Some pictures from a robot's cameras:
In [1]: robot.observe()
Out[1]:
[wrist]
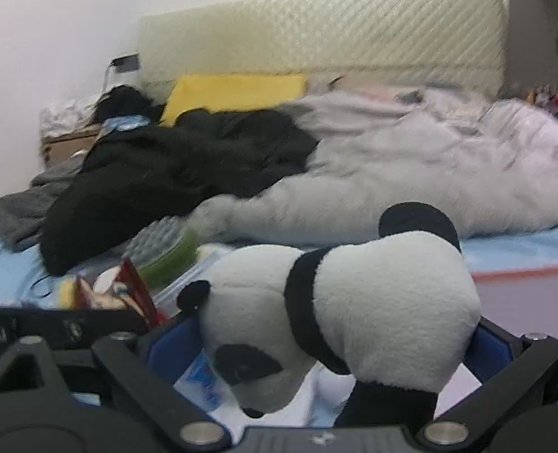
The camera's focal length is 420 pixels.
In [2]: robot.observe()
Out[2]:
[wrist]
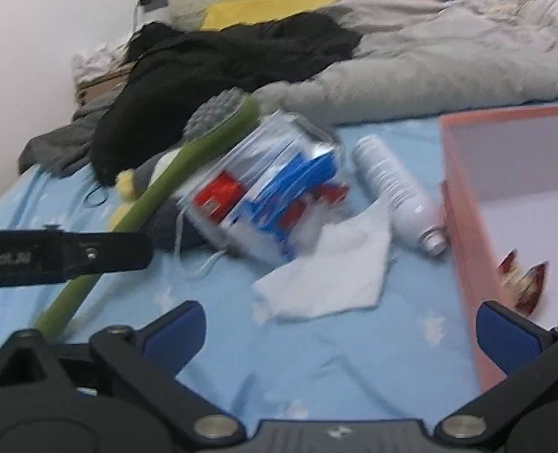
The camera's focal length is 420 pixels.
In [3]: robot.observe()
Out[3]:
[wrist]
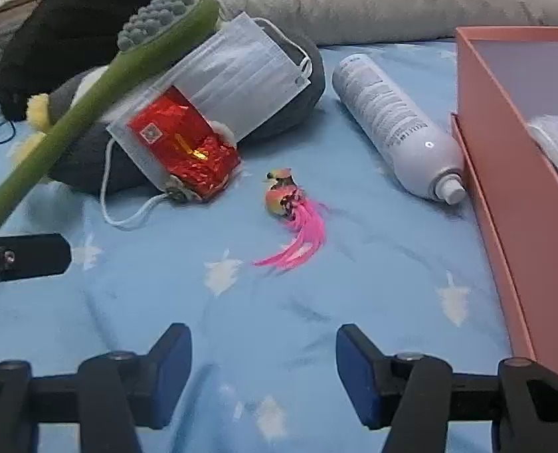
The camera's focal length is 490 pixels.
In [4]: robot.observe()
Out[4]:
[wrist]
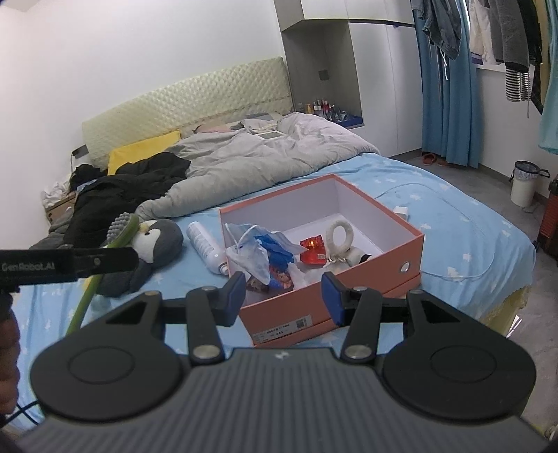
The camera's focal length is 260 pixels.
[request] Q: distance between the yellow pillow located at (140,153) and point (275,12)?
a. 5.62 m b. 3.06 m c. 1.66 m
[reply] c.
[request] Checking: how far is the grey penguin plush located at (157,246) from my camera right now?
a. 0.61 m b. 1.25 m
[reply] a.
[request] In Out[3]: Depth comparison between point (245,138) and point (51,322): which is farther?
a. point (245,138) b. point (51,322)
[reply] a.
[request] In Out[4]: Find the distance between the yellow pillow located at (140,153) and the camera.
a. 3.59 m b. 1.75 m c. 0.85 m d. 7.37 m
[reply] b.
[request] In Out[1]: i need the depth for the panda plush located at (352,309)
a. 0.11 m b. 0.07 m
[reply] a.
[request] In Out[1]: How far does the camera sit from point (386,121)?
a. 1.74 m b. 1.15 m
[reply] b.
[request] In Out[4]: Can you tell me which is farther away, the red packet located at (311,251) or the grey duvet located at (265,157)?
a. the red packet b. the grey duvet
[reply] b.
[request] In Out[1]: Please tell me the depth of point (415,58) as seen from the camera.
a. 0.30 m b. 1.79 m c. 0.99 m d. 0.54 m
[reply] b.
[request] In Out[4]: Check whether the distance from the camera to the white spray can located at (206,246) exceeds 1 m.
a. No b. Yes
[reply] a.
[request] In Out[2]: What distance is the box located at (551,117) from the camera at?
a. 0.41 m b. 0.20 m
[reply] a.
